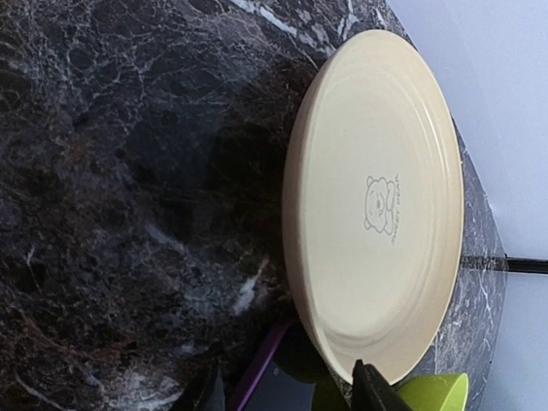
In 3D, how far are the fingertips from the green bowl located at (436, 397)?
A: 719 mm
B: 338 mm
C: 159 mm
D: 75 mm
C
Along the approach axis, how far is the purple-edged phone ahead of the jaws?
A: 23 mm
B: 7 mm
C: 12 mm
A
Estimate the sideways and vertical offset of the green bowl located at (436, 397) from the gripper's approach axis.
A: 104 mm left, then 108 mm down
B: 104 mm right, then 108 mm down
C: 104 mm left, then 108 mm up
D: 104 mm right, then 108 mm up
B
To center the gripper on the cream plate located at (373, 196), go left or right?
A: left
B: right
B
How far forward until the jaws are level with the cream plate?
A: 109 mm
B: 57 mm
A
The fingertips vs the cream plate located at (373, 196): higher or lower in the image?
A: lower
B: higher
A
